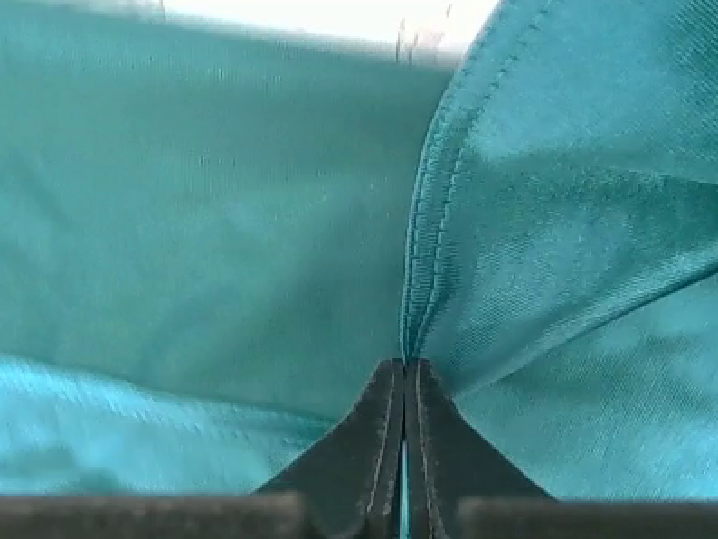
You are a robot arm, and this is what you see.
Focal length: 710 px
What's the camera depth reading for the spot at pixel (96, 151)? Answer: Approximately 6.5 in
Which lies at the greater depth: the spot at pixel (677, 324) or the spot at pixel (136, 274)? Answer: The spot at pixel (136, 274)
how far is the spot at pixel (677, 324) from the spot at pixel (411, 189) in real life Answer: Approximately 2.5 in
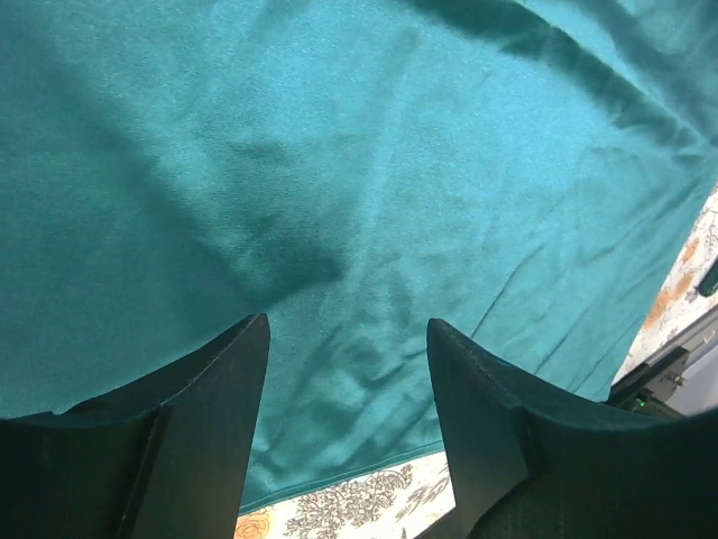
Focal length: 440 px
What's the camera depth reading for the spot at pixel (230, 89)? Answer: Approximately 5.0 in
Which lies at the greater depth: the spot at pixel (284, 156) or the spot at pixel (656, 228)? Answer: The spot at pixel (656, 228)
how far is the spot at pixel (656, 228) from the spot at pixel (456, 319) in real life Answer: Approximately 7.5 in
